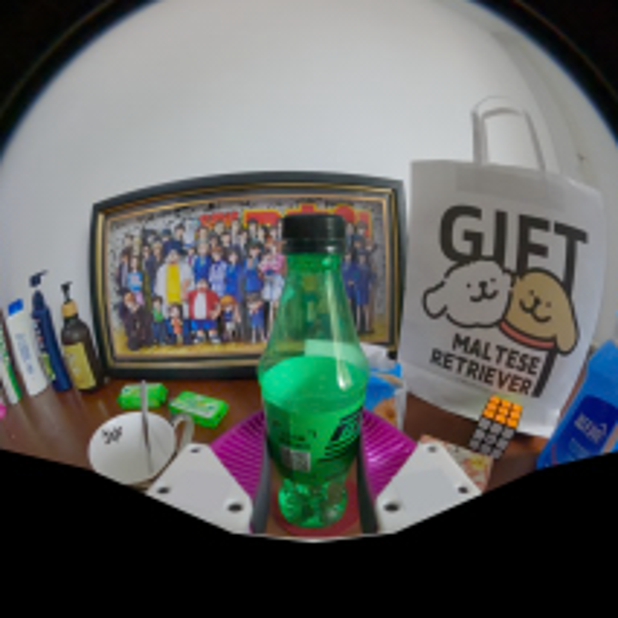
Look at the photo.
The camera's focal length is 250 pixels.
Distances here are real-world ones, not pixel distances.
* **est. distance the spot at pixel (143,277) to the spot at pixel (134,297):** 0.041 m
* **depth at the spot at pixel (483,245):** 0.253 m
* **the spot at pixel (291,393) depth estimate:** 0.097 m
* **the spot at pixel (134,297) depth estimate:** 0.383 m
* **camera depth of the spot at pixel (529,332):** 0.218 m
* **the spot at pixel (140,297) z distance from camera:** 0.385 m
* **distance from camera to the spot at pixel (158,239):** 0.384 m
